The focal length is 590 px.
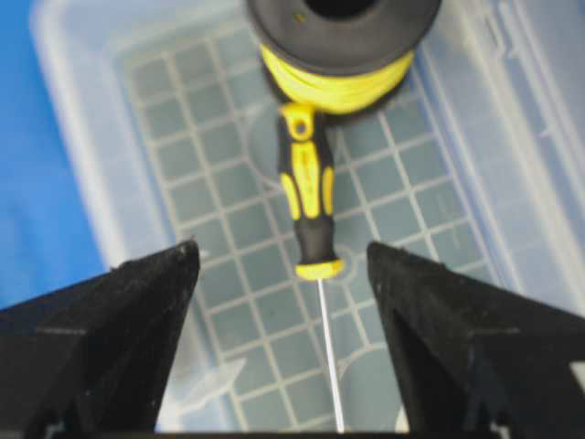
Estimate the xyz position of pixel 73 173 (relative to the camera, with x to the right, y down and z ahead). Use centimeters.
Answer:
(-12.2, -3.1, 33.6)

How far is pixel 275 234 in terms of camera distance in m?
0.327

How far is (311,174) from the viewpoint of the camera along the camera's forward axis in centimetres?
29.3

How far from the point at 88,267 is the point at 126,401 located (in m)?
0.228

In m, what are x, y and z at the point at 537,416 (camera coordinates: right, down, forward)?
(0.032, 0.025, 0.077)

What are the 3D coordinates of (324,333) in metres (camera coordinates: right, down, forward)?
(0.019, 0.057, 0.319)

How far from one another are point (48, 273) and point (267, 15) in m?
0.190

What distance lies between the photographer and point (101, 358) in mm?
95

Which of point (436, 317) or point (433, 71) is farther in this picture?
point (433, 71)

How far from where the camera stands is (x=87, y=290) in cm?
10.9

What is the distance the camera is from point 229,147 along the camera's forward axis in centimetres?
33.1

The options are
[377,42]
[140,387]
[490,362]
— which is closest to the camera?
[490,362]

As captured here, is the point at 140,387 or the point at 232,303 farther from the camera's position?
the point at 232,303

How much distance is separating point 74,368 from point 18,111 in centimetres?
30.0

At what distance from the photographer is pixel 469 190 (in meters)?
0.314

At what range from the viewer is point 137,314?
0.109m

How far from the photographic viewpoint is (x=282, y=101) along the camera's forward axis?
0.324 metres

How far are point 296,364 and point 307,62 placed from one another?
0.161m

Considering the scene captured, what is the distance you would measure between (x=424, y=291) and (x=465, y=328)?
1.9cm

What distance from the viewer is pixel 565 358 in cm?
8.0

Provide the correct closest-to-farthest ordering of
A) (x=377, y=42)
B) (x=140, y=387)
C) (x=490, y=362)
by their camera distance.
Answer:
(x=490, y=362), (x=140, y=387), (x=377, y=42)

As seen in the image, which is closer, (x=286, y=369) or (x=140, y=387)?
(x=140, y=387)

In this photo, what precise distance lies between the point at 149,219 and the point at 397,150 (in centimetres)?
14.0
